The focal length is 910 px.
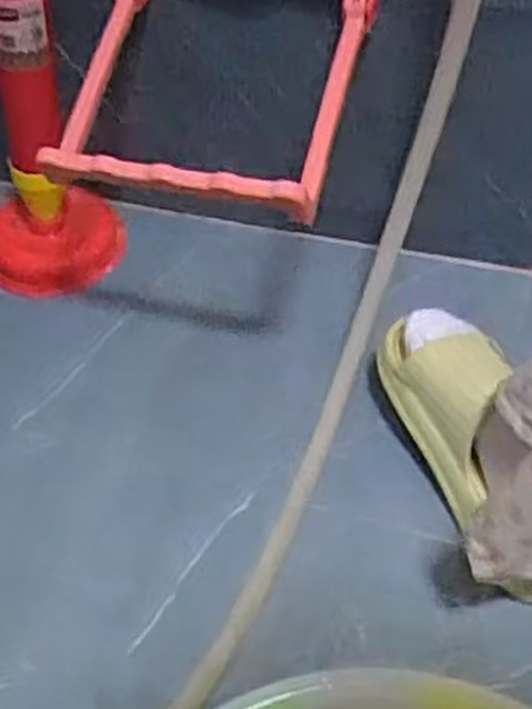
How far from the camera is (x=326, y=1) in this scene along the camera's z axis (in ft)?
2.488

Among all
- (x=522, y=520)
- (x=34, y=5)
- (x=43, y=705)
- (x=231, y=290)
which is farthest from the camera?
(x=231, y=290)

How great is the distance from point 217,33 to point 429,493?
1.452 ft

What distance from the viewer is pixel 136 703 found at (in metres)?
0.661

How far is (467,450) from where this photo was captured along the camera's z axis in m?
0.715

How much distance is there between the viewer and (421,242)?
89.4 centimetres

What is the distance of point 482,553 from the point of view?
0.599 metres

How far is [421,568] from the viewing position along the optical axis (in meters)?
0.717

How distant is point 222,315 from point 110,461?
193 mm

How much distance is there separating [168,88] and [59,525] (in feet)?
1.424

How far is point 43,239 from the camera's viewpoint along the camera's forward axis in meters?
0.924

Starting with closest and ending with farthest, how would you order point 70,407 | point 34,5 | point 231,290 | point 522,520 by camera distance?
point 522,520 → point 34,5 → point 70,407 → point 231,290

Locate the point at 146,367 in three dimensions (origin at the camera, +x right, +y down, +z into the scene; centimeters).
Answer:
(-11.3, 1.2, 85.4)

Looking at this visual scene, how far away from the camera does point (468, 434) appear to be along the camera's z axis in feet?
2.338

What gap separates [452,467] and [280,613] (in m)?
0.175

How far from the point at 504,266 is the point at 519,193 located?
8.6 cm

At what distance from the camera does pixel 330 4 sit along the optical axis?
0.760m

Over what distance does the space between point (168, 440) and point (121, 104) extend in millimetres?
357

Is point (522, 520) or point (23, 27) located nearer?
point (522, 520)

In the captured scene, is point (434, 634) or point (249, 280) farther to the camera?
point (249, 280)

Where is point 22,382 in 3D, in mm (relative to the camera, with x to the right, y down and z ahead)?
(-229, 26, 849)

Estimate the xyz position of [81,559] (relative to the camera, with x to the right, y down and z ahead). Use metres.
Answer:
(-0.148, 0.164, 0.736)

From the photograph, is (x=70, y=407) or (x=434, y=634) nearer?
(x=434, y=634)
